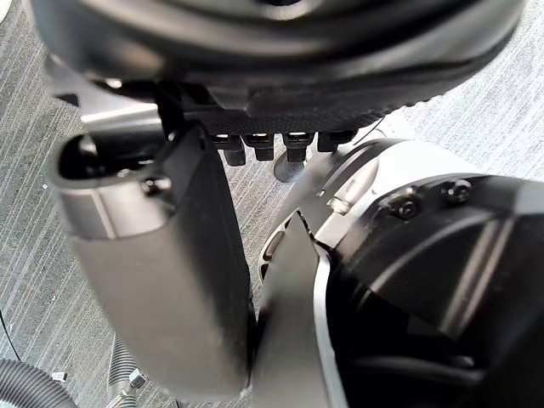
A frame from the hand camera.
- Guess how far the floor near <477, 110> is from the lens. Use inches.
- About 23.3 inches from the camera.
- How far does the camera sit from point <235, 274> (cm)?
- It's about 6.6 centimetres away.
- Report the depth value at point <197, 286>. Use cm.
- 5.1 centimetres from the camera.
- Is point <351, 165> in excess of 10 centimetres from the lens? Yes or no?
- yes
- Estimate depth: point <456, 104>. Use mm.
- 592 millimetres.
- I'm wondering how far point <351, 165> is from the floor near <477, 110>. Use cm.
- Best guess: 65.0 centimetres.
